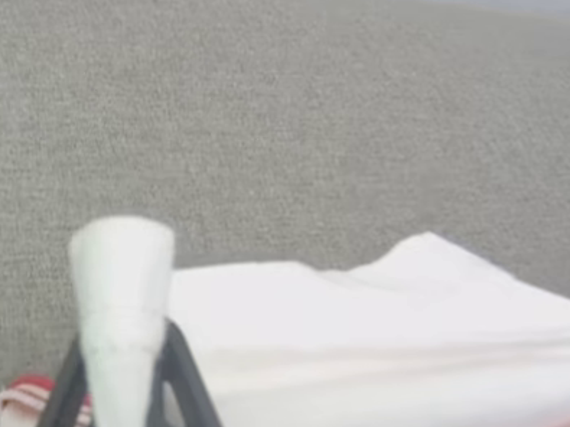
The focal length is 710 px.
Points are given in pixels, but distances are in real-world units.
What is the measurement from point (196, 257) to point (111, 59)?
95mm

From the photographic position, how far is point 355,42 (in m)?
0.355

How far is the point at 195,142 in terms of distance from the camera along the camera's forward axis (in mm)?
272

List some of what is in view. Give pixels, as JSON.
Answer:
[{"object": "white sleeve", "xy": [397, 367]}]

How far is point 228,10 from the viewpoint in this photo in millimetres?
333

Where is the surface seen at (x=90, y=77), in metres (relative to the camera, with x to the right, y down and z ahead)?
(-0.076, -0.053, 0.272)

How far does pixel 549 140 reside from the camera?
0.372 meters

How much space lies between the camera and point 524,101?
384 mm

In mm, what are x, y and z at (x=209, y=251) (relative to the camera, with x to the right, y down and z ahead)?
(-26, 13, 244)

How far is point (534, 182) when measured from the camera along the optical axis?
34.6 centimetres

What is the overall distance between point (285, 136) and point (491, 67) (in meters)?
0.149

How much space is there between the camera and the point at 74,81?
26.7 cm

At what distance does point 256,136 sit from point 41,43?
0.092 meters

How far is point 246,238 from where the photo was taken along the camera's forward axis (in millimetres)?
254
